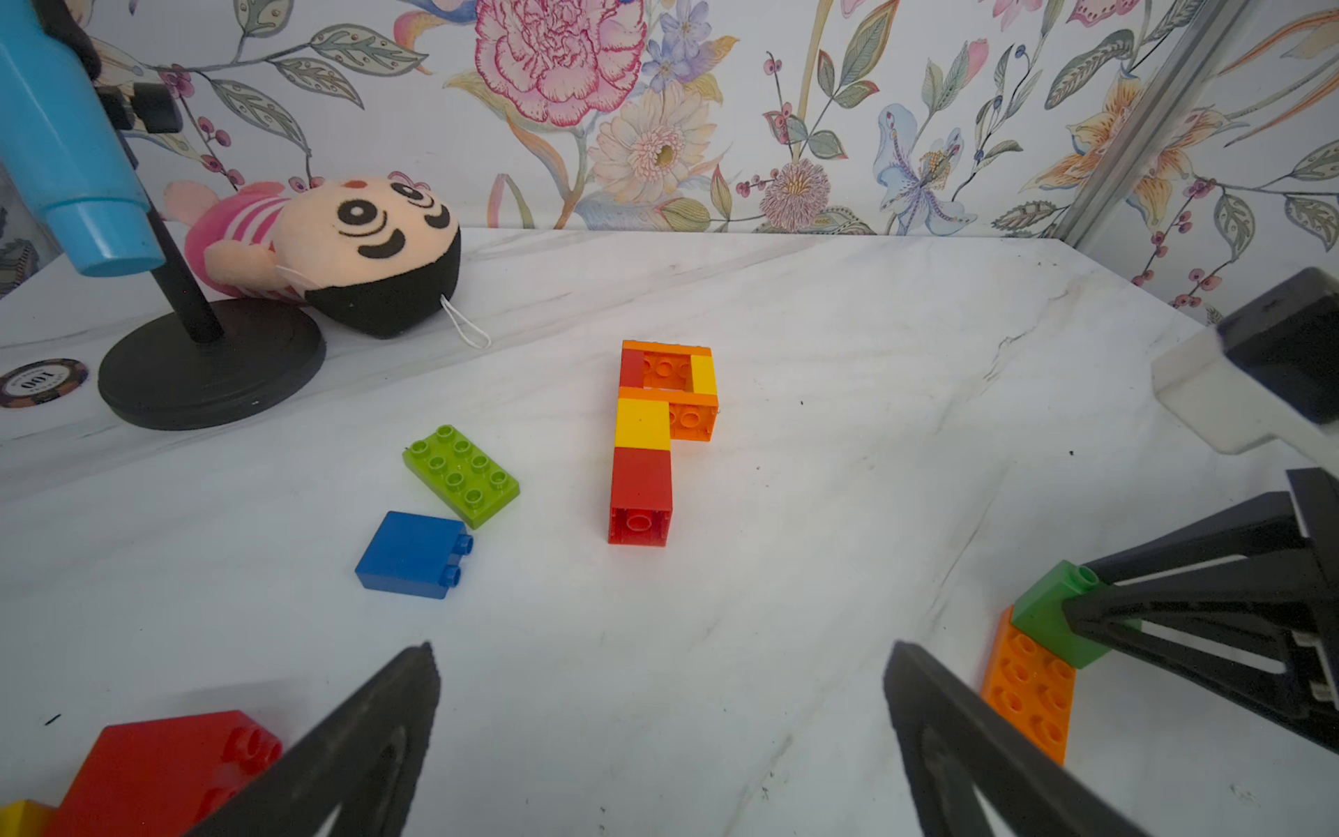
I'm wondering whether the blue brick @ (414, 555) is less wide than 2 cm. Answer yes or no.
No
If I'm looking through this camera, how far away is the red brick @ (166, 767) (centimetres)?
Looks like 14.8 cm.
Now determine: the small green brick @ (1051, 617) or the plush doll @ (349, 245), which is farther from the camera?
I think the plush doll.
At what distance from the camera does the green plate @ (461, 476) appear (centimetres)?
Somewhere near 25.8 cm.
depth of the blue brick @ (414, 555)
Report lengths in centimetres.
The depth is 22.0 cm.
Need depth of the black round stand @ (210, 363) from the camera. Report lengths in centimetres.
Around 28.6 cm.
